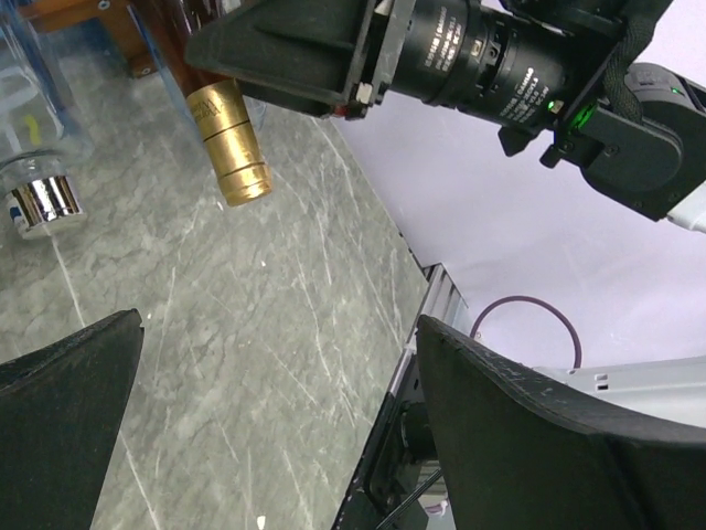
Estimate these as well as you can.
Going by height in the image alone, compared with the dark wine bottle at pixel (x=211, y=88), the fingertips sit lower.
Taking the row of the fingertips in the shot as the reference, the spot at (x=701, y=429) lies below it.
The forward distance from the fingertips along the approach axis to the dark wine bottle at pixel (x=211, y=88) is 0.148 metres.
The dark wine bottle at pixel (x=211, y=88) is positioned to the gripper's left.
